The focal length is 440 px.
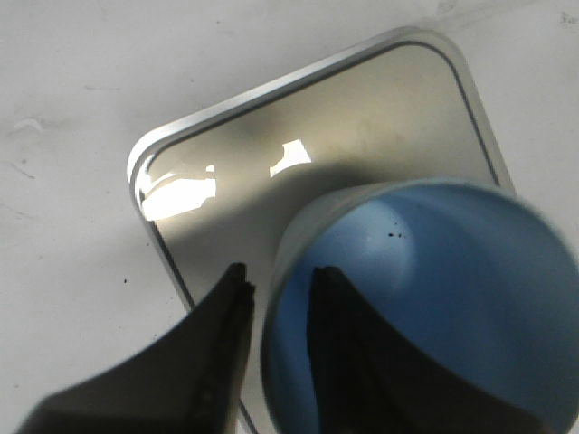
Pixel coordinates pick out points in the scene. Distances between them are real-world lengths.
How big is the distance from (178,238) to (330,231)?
0.063m

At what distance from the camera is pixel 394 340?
0.085 m

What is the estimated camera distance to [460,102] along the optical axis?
180mm

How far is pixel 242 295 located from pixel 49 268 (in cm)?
13.6

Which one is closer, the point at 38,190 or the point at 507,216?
the point at 507,216

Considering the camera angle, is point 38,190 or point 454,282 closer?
point 454,282

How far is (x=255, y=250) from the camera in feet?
0.572

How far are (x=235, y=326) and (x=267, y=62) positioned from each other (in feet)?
0.458

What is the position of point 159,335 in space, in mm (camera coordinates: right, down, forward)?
(-61, 65, 210)

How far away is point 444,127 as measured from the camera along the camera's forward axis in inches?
7.07

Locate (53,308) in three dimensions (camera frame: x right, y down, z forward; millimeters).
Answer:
(-108, 51, 204)

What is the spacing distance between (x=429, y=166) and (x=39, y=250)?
6.86 inches

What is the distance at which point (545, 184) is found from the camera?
0.740 ft

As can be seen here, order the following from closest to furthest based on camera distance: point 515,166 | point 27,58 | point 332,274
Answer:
point 332,274
point 27,58
point 515,166

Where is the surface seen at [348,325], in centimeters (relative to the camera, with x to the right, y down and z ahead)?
(1.2, 2.6, 9.1)

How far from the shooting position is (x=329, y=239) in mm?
190

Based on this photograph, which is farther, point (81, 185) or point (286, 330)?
point (81, 185)

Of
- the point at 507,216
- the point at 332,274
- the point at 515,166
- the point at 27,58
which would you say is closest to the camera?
the point at 332,274

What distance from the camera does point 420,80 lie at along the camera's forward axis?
176 millimetres

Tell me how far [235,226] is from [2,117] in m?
0.116

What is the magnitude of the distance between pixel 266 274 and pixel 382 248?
5.2cm

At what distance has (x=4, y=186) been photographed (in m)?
0.197

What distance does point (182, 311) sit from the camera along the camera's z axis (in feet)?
0.689
